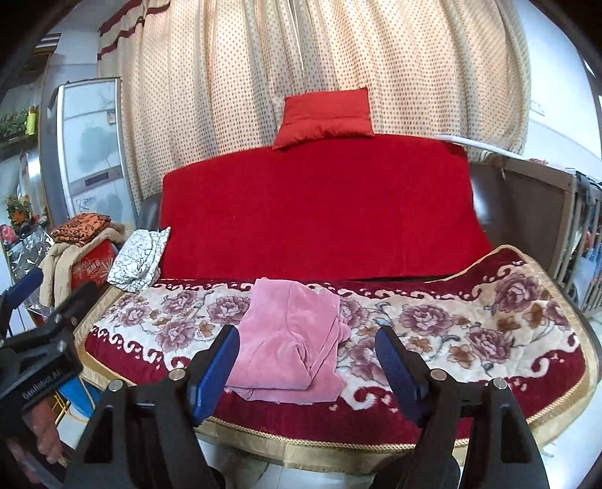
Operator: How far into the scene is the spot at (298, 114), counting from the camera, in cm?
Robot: roughly 84.4 cm
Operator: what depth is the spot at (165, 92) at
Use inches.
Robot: roughly 33.5 in
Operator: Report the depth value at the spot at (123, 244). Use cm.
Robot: roughly 85.7 cm
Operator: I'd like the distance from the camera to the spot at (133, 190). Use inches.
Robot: roughly 45.2 in
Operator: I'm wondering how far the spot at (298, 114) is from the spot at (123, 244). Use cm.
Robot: roughly 100.9 cm
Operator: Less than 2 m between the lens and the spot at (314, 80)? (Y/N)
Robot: Y
